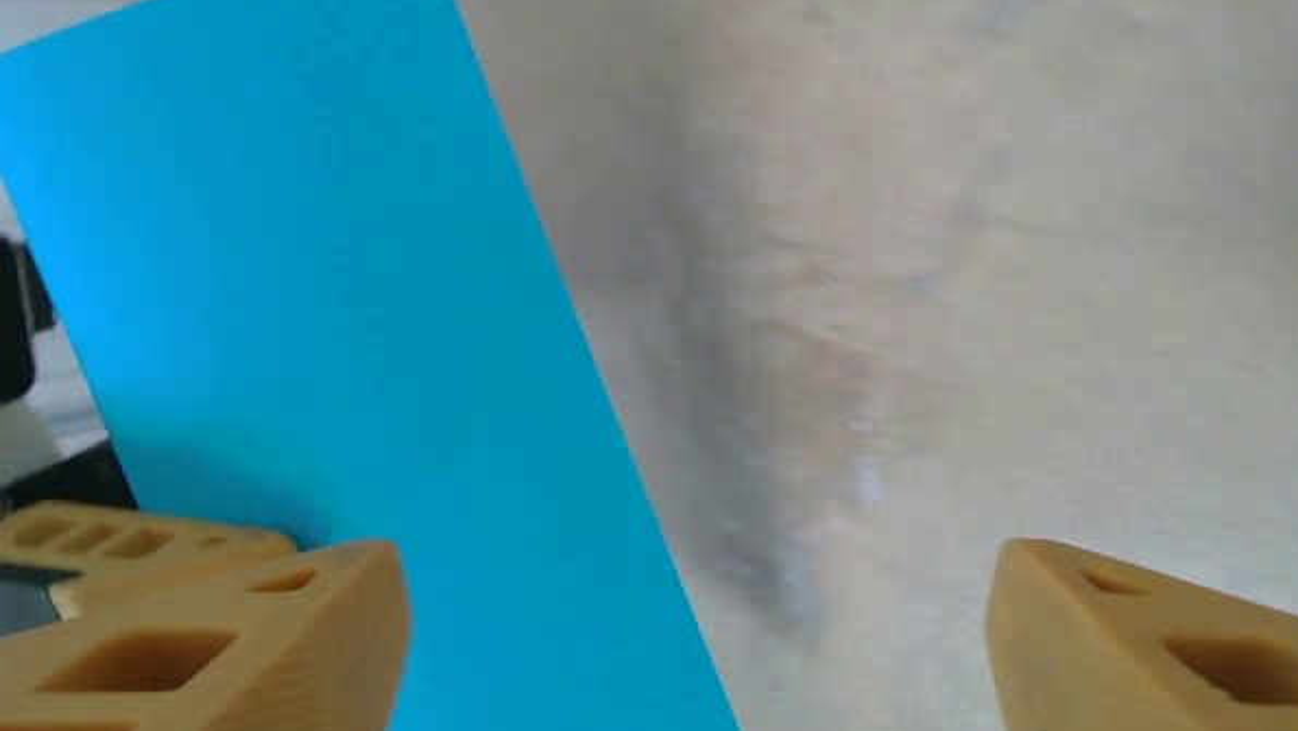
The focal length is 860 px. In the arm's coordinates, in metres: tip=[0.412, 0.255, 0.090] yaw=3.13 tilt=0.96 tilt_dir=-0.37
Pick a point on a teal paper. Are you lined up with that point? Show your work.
Teal paper: pixel (258, 169)
Going straight down, the gripper lands at: (1092, 422)
Error right in the image ~ -0.116 m
Error up in the image ~ 0.041 m
Image right, in the arm's axes = (cos(yaw), sin(yaw)) = (cos(3.13), sin(3.13)) = (-1.000, 0.012)
Image up, in the arm's axes = (-sin(yaw), cos(yaw)) = (-0.012, -1.000)
Move = error right * image right + error up * image up = -0.116 * (-1.000, 0.012) + 0.041 * (-0.012, -1.000) = (0.116, -0.042) m
Goal = tip + move = (0.412, 0.255) + (0.116, -0.042) = (0.528, 0.213) m
Distance to move = sqrt(0.116**2 + (-0.042)**2) = 0.123 m
Lined up (within 0.02 m)? 0.123 >= 0.02, so no
